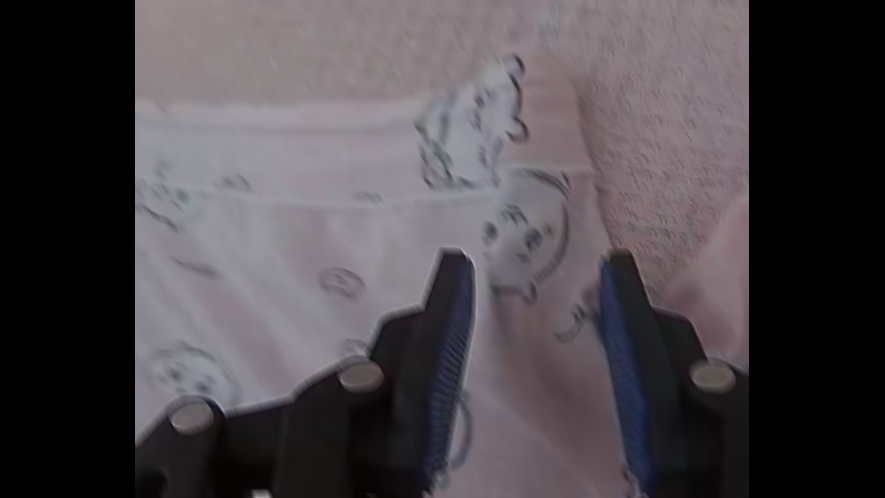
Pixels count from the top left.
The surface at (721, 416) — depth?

6.8 centimeters

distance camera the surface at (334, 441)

7.2 centimeters

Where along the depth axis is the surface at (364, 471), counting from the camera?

7.3 centimeters

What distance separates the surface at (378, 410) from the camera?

8.1 centimeters

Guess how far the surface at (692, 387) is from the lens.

7.4 centimeters

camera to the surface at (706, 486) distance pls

6.5 centimeters

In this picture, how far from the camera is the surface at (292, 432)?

7.3 centimeters

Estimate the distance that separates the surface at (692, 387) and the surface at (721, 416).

0.7 centimeters

